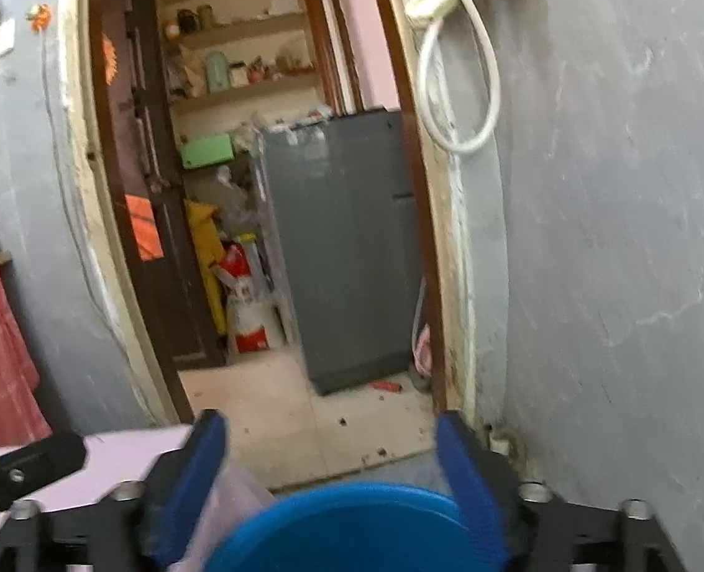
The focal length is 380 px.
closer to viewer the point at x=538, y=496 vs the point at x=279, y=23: point at x=538, y=496
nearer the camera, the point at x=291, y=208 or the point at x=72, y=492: point at x=72, y=492
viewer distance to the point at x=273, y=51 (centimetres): 175.5
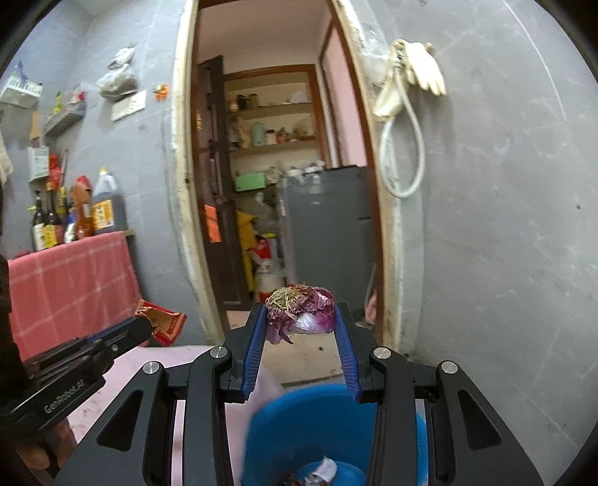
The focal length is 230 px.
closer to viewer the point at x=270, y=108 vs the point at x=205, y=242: point at x=205, y=242
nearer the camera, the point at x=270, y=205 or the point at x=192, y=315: point at x=192, y=315
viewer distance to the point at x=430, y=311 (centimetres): 74.7
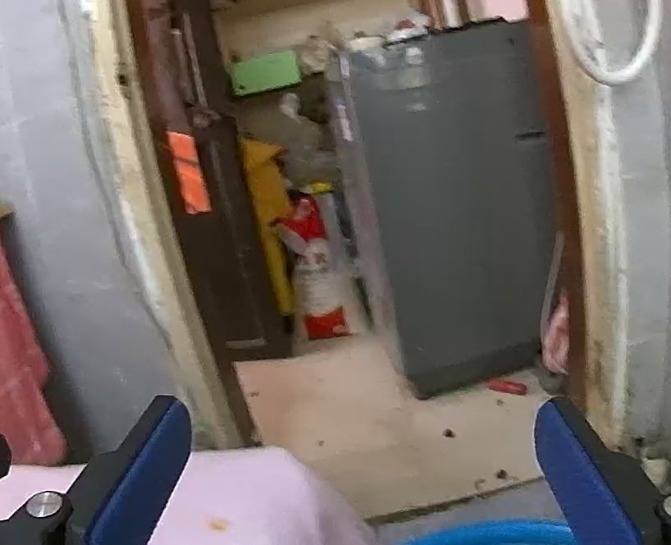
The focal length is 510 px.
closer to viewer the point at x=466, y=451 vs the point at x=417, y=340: point at x=466, y=451
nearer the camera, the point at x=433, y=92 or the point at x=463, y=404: point at x=433, y=92
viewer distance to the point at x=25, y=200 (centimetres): 70.0
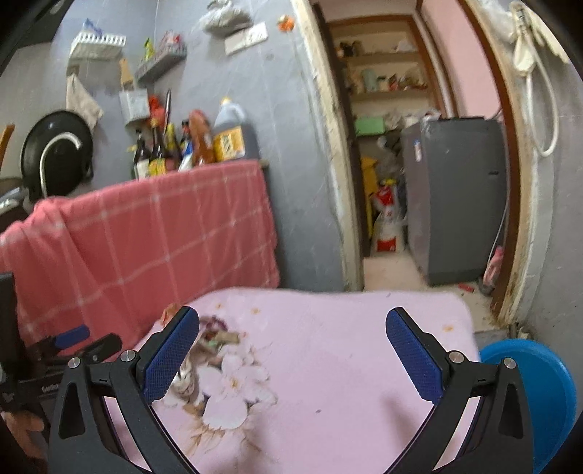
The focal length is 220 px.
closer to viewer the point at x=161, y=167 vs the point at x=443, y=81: point at x=161, y=167
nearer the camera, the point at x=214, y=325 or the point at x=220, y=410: point at x=220, y=410
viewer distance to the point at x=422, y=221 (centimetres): 103.9
